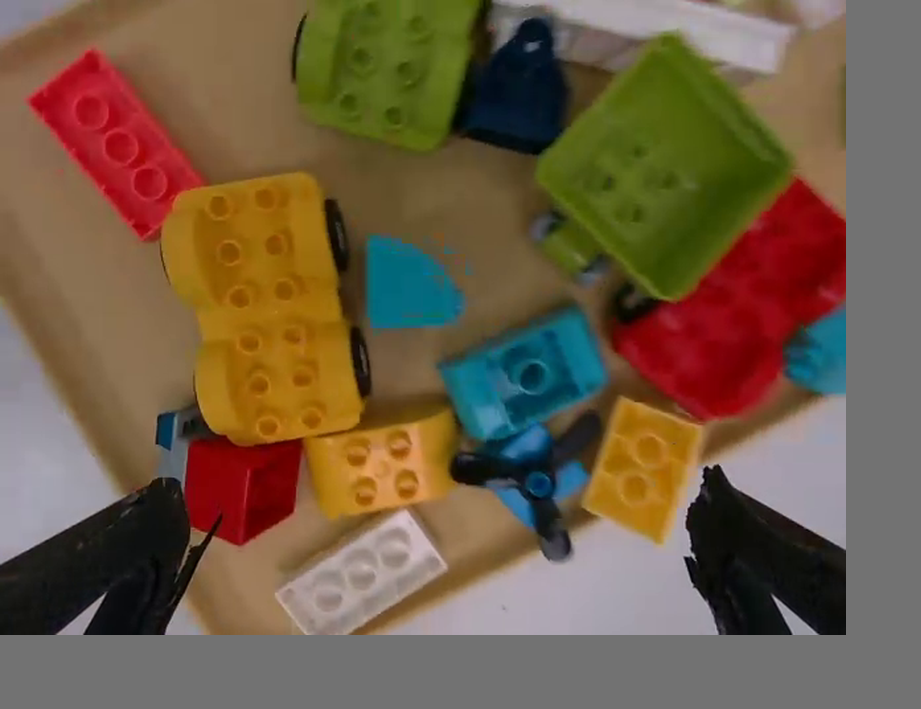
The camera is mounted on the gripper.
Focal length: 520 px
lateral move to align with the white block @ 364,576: left by 30 mm
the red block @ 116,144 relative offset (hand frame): left by 122 mm; up by 48 mm; forward by 135 mm
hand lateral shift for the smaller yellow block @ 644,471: right by 80 mm
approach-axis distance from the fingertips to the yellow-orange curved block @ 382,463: 86 mm
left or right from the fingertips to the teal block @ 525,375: right
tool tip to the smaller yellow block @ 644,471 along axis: 83 mm
